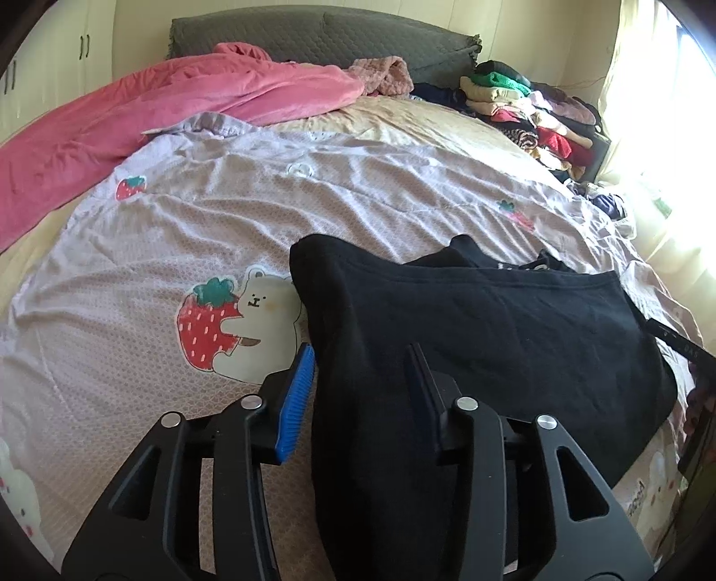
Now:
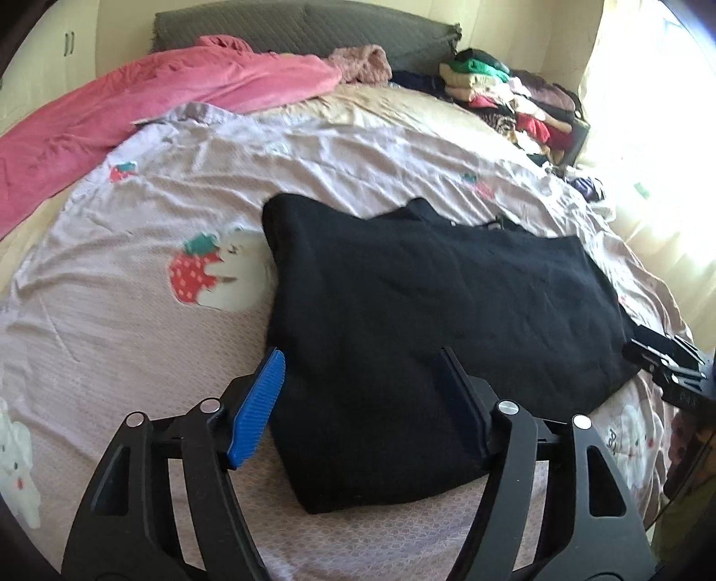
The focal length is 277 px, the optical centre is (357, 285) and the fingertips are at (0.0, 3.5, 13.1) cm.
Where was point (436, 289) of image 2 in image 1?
[495, 358]
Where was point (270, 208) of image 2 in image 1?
[306, 256]
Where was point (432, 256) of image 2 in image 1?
[487, 313]
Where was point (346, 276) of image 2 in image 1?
[396, 346]
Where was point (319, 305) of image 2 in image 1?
[366, 386]
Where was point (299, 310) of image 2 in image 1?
[340, 392]
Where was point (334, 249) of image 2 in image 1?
[380, 309]
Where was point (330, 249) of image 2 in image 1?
[375, 308]
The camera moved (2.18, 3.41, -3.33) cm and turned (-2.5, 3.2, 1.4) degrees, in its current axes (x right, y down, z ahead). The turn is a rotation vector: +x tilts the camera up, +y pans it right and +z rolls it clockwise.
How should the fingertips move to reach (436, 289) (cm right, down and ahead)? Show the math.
Same point in image 1: (495, 358)
Lens distortion: too large to triangulate
Depth ≈ 19.5 cm
Right of the camera = (x - centre x) × depth / focal length = (436 - 357) × 19.5 / 277 = 5.6 cm
Down from the camera = (y - centre y) × depth / focal length = (289 - 285) × 19.5 / 277 = 0.3 cm
Offset = (right, down, depth) - fingertips = (5.6, 0.3, 19.5) - (0.0, 3.5, 13.1) = (5.6, -3.2, 6.4) cm
If I closed now, would that point be between the fingertips? no
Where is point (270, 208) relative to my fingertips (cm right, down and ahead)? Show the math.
Same point in image 1: (306, 256)
Lens distortion: too large to triangulate
Depth ≈ 21.2 cm
Right of the camera ≈ -7.1 cm
Down from the camera ≈ -6.3 cm
Offset = (right, down, depth) - fingertips = (-7.1, -6.3, 21.2) - (0.0, 3.5, 13.1) = (-7.1, -9.8, 8.1) cm
If I closed now, would that point be between the fingertips? no
